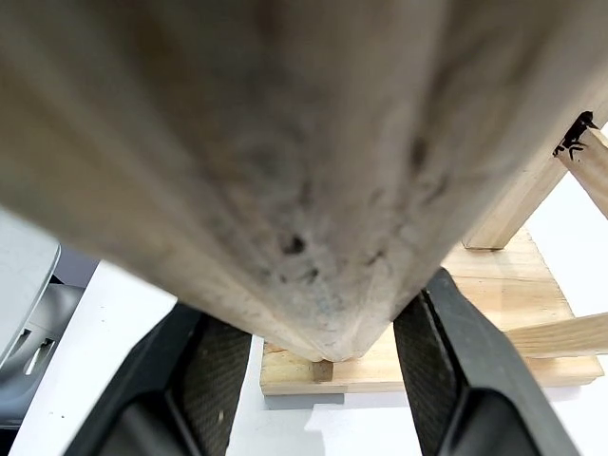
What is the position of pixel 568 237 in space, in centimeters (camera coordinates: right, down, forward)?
(24.8, -0.4, 27.4)

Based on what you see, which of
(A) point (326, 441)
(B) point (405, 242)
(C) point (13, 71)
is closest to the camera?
(C) point (13, 71)

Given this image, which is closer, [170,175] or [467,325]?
[170,175]

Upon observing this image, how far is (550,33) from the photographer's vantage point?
0.092 ft

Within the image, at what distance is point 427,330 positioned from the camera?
0.064 m

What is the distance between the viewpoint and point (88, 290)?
0.249 meters

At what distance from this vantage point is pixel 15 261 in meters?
0.181

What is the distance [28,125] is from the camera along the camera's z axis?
3.1cm

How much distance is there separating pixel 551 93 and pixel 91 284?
31.4 cm

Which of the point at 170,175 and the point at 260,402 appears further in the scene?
the point at 260,402

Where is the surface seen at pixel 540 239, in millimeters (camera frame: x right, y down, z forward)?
(220, -3, 275)

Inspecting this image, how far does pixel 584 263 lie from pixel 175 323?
1.115ft

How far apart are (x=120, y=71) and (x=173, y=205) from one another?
17 millimetres

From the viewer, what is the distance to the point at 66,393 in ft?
0.682

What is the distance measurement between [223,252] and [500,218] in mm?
238

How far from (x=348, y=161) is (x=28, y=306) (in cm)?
24.9

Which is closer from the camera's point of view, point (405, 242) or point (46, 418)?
point (405, 242)

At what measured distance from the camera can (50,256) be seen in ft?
0.674

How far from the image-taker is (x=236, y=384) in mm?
77

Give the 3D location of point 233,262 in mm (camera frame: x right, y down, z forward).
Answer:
(-14, 4, 52)

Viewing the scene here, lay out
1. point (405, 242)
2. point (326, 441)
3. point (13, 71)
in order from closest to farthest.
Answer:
point (13, 71)
point (405, 242)
point (326, 441)

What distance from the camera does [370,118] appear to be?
3.3cm

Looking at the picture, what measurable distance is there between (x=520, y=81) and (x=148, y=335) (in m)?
0.077
